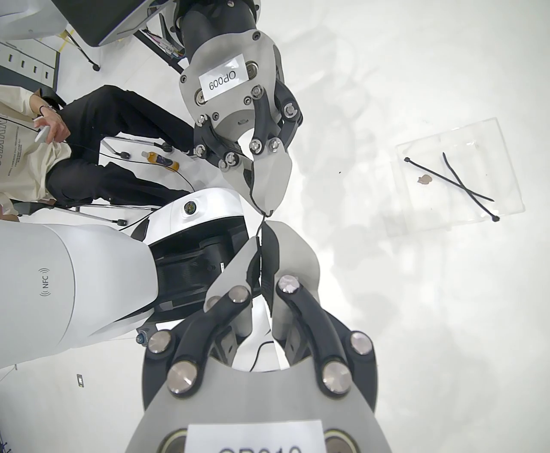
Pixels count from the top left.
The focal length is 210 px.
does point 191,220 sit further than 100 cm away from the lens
No
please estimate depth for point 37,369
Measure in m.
About 2.059 m
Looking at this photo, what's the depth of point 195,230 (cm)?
About 77.0 cm
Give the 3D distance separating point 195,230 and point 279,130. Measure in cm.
About 68.5 cm
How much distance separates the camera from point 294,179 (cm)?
About 30.3 cm
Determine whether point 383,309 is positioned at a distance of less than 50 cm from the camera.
Yes
